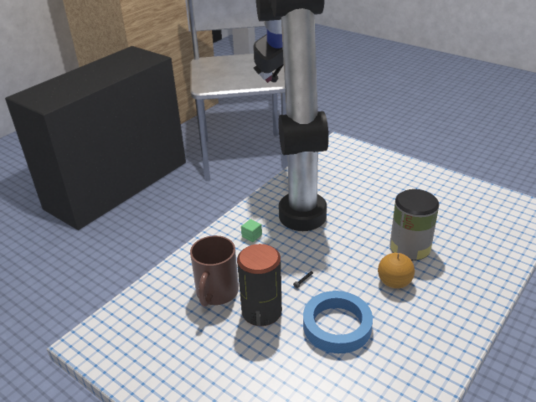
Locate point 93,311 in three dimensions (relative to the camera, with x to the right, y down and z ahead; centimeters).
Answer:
(-63.7, 40.2, 205.7)

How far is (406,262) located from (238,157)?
2.02 metres

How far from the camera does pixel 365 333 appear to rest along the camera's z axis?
0.85m

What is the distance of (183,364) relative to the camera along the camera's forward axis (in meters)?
0.84

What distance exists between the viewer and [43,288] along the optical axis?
216.1 centimetres

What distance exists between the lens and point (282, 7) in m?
0.90

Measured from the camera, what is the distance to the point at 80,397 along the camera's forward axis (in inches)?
69.45

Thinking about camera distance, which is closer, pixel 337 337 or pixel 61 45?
pixel 337 337

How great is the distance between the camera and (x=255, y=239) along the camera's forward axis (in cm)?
106.7

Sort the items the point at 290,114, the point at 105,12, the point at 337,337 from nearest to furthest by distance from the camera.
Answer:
the point at 337,337, the point at 290,114, the point at 105,12

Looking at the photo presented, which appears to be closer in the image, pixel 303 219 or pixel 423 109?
pixel 303 219

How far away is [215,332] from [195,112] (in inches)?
97.88

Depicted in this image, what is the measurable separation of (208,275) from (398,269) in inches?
12.10

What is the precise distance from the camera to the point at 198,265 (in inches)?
35.17

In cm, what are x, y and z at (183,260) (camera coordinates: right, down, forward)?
(-15.4, 10.8, 103.1)

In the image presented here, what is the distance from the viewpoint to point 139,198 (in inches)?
103.22

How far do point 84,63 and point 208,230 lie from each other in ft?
7.36
